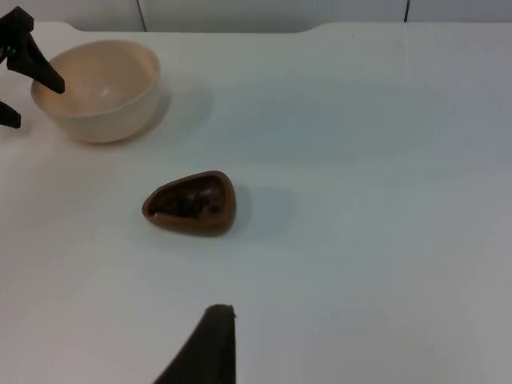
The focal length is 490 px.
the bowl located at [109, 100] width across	0.140 m.
